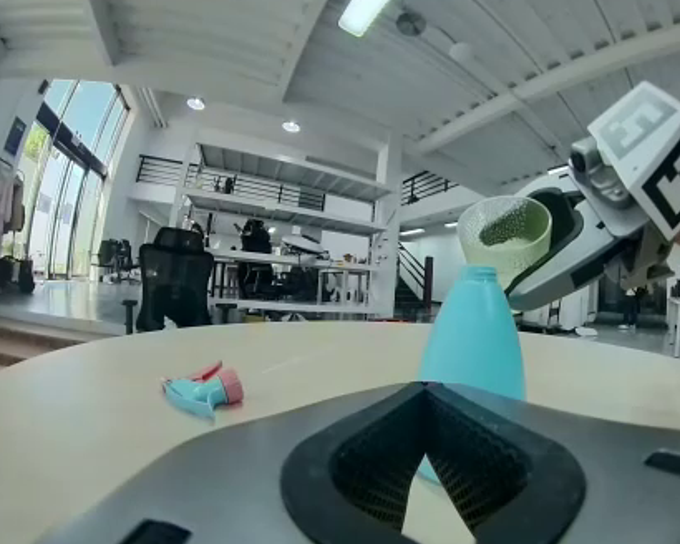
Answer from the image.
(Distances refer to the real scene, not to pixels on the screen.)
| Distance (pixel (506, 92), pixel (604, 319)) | 6.33 meters |
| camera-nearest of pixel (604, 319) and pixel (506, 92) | Pixel (506, 92) |
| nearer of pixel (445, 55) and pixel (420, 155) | Pixel (445, 55) |
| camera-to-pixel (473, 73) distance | 1.74 meters |
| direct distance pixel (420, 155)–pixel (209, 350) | 3.61 meters |
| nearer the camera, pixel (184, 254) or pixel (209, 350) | Pixel (209, 350) |
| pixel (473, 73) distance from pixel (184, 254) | 2.88 meters |
